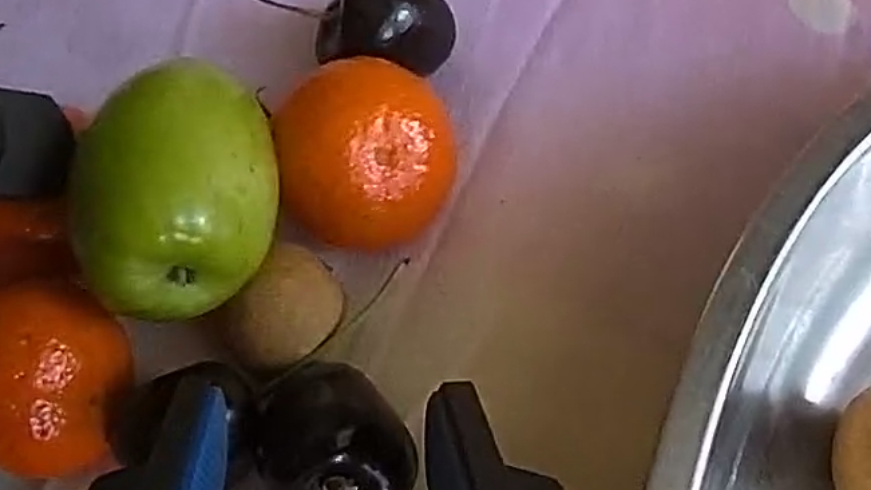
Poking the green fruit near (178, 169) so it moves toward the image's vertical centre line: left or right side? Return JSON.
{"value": "left"}
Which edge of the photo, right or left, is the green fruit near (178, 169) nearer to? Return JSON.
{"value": "left"}
